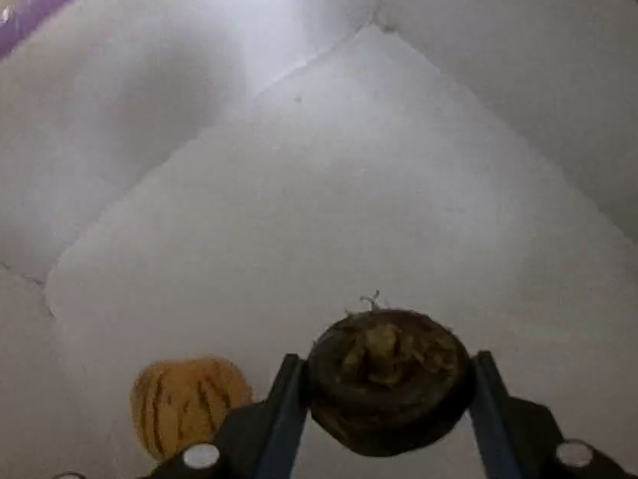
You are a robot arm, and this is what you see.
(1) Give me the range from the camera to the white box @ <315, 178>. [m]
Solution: Estimated at 0.210 m.
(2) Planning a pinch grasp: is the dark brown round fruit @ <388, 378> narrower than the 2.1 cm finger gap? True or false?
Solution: False
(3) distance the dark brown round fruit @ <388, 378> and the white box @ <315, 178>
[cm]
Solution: That's roughly 12.5 cm.
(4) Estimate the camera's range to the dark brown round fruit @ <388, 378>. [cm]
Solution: The camera is 10.7 cm from the dark brown round fruit @ <388, 378>.
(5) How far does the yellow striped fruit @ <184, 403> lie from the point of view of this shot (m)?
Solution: Roughly 0.134 m from the viewpoint.
